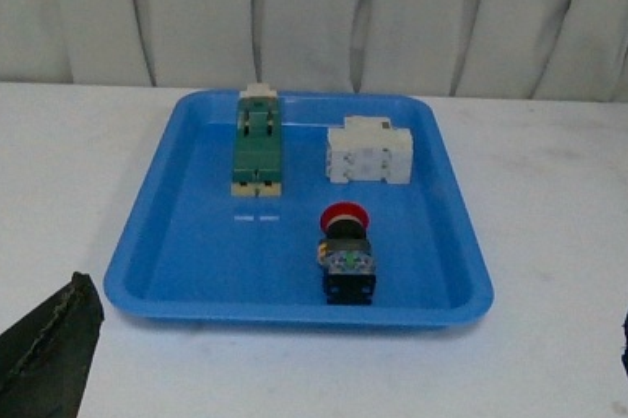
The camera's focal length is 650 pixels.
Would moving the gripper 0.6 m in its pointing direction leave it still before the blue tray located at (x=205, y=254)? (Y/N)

N.

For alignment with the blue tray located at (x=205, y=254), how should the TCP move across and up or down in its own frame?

Left by 0.077 m, down by 0.257 m.

